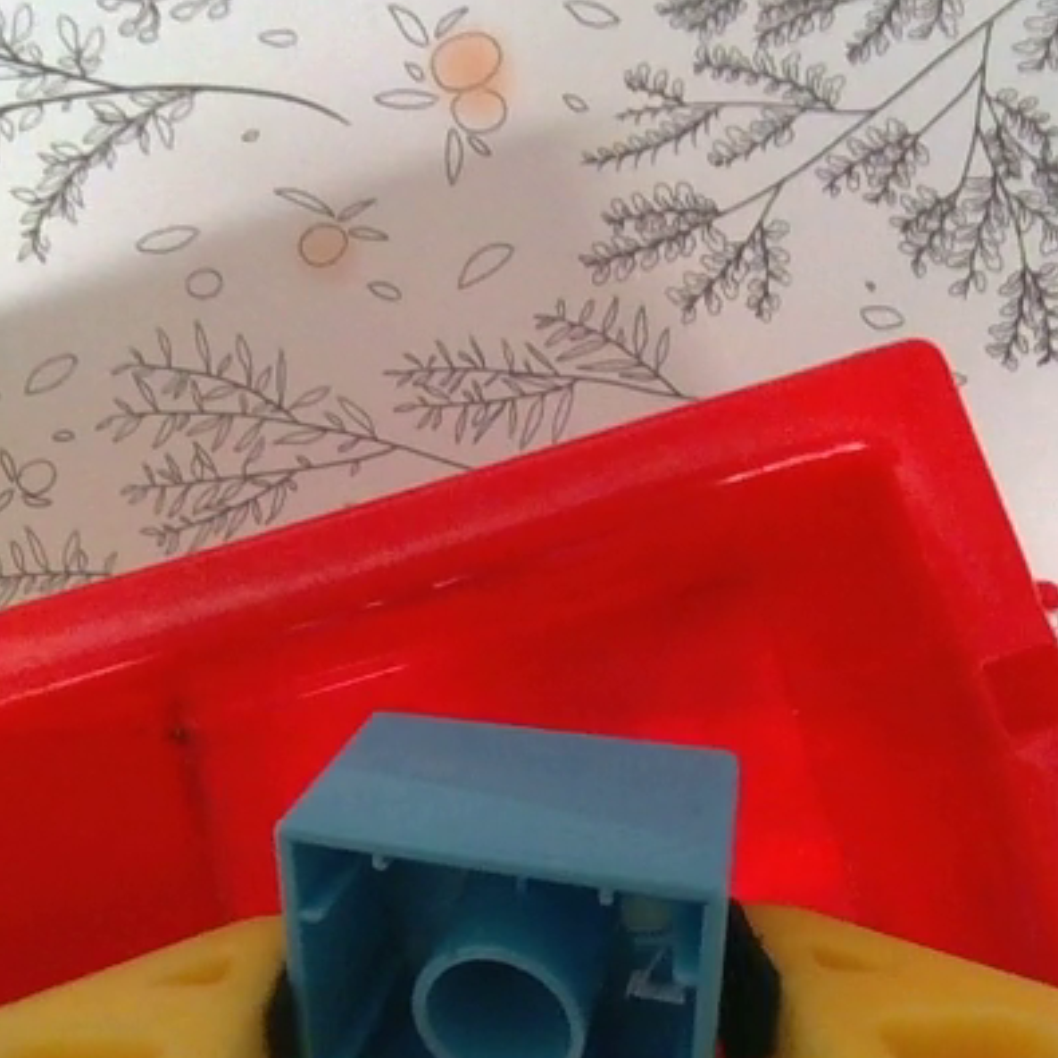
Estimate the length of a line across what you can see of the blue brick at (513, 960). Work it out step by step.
True size ≈ 3.2 cm
Edges: (287, 960), (721, 960)
Apparent size = 721 - 287 = 434 px
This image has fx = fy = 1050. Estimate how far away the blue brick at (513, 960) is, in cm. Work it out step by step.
Depth = focal length × true size / apparent size = 1050 × 3.2 / 434 = 7.7 cm
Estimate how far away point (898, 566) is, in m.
0.10
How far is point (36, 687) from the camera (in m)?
0.10
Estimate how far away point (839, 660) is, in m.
0.13
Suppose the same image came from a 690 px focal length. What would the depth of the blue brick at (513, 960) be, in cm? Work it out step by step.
Depth = focal length × true size / apparent size = 690 × 3.2 / 434 = 5.1 cm
